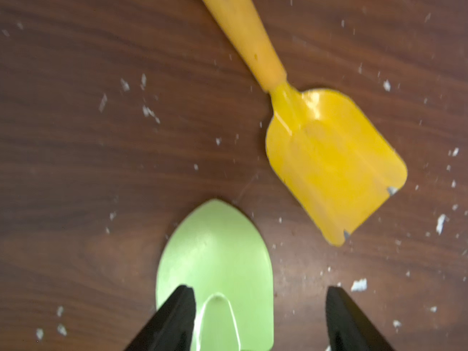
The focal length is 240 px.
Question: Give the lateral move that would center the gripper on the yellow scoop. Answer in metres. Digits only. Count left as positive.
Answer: -0.051

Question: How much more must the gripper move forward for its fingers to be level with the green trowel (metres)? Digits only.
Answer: 0.047

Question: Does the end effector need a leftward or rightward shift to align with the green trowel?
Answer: left

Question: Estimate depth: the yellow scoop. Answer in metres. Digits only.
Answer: 0.169

